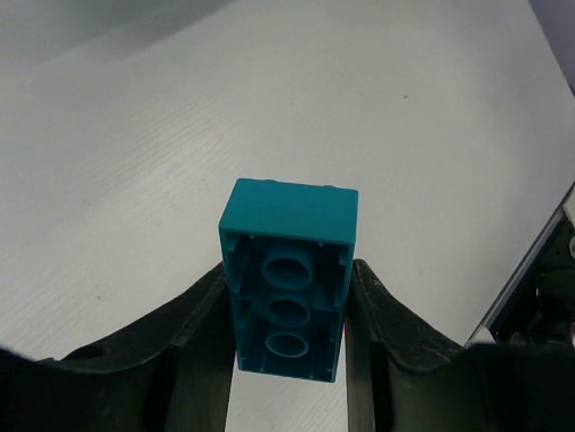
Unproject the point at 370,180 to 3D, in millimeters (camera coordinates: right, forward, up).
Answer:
(74, 396, 32)

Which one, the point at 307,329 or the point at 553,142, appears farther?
the point at 553,142

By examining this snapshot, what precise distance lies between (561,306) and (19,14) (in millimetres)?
535

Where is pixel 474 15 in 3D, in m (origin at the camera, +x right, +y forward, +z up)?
(0.209, 0.489, 0.224)

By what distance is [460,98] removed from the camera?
0.465 m

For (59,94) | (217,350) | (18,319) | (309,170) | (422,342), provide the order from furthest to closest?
(309,170) → (59,94) → (18,319) → (217,350) → (422,342)

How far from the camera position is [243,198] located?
0.110 metres

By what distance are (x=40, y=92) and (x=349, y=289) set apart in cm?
25.2

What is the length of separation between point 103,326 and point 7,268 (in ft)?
0.211

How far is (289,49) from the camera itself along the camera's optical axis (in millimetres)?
368

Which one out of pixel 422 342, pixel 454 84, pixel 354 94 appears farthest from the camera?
pixel 454 84

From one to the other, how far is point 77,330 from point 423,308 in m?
0.292

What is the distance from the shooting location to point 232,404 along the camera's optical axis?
12.48 inches

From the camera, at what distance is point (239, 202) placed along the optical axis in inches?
4.29

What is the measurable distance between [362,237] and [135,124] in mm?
203

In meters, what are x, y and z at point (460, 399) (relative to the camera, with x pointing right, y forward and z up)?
(0.015, 0.038, -0.016)

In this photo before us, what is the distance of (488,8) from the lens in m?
0.505

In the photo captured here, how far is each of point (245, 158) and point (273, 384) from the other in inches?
6.74

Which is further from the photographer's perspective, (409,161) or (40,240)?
(409,161)

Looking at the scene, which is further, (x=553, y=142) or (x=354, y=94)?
(x=553, y=142)

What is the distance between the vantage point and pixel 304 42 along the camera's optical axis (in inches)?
14.79

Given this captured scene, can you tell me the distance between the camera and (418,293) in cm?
41.1

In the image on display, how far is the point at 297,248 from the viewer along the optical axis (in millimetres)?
109
